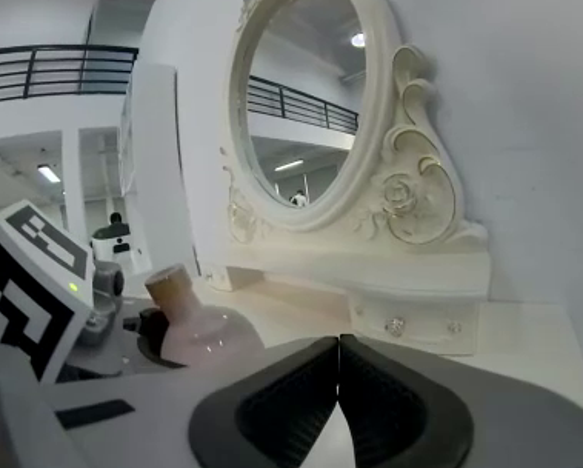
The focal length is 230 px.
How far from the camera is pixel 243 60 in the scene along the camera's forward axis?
1.893ft

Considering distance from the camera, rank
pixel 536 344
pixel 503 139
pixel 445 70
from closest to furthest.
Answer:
pixel 536 344, pixel 503 139, pixel 445 70

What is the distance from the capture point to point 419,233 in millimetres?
308

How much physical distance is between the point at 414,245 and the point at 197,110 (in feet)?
3.417

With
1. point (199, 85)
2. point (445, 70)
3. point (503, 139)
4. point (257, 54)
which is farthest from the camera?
point (199, 85)

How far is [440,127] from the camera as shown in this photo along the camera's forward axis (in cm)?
28.2

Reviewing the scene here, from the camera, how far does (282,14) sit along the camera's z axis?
459mm

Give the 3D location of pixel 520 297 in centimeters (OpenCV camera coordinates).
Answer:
(32.9, 10.2, 23.5)

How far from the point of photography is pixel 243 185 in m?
0.638

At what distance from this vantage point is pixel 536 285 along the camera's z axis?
216 mm

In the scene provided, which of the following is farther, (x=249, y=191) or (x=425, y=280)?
(x=249, y=191)

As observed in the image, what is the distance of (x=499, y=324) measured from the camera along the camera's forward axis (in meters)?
0.222

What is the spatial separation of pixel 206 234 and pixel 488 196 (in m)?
1.061

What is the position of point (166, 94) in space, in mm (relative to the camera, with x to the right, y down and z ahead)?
(-721, -750, 1143)

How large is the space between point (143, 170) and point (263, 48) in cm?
89.7

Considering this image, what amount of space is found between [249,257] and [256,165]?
0.249 meters

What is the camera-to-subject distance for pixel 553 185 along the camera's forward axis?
18.0cm

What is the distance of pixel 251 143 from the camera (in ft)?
2.070

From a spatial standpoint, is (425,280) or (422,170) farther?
(422,170)

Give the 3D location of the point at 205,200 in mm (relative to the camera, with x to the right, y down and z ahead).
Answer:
(-378, -141, 1014)

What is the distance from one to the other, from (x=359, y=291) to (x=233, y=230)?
0.519 meters

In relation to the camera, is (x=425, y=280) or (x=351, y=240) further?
(x=351, y=240)

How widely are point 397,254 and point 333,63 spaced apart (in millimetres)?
384
